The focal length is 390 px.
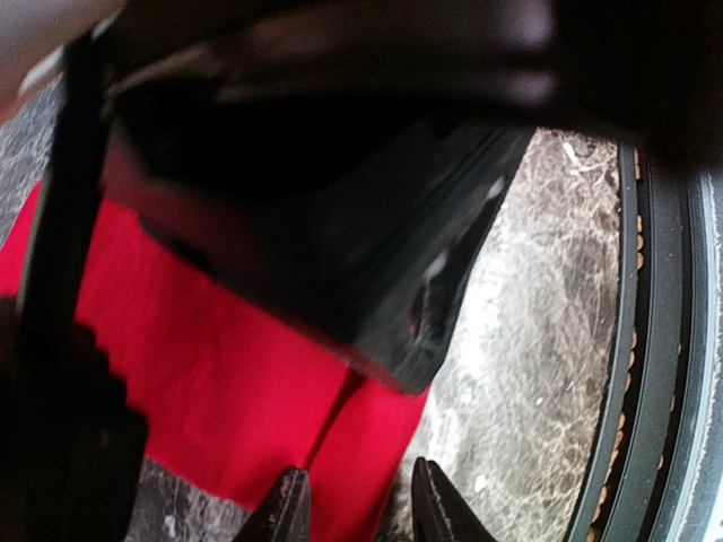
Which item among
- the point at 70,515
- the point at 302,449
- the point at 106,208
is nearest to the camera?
the point at 70,515

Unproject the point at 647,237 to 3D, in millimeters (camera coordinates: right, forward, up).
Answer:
(127, 133, 15)

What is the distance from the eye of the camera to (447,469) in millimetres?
111

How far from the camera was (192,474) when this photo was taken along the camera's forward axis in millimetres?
104

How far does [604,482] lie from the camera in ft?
0.360

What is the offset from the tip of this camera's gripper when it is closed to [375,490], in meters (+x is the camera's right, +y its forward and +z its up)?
(0.005, 0.009, -0.011)

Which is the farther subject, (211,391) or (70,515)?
(211,391)

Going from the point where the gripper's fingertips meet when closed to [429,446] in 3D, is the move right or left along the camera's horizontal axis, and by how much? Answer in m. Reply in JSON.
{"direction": "right", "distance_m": 0.022}

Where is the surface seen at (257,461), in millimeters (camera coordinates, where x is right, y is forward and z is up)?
(-28, 104, -56)

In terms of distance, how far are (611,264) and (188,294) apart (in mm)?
155

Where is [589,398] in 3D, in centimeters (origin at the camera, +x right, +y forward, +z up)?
(8.5, 11.7, -4.5)

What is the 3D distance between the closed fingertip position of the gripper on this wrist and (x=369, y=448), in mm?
11

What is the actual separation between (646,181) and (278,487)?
7.36 inches

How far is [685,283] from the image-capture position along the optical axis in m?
0.128

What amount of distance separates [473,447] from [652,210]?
0.422 feet

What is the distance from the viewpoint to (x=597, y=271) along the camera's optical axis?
128 mm

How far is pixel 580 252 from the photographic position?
0.426 ft

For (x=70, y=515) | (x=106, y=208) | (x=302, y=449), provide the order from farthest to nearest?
(x=106, y=208) → (x=302, y=449) → (x=70, y=515)

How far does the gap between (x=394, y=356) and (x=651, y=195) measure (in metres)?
0.157

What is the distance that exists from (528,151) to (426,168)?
12.6cm

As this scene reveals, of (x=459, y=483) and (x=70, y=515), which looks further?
(x=459, y=483)

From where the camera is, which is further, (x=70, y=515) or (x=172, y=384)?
(x=172, y=384)

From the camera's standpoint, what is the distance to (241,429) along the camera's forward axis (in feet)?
0.346

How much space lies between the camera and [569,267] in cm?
12.8

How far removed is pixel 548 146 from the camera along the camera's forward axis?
0.140 m

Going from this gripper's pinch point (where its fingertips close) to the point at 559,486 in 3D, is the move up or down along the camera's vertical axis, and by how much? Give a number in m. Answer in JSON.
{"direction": "down", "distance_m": 0.023}
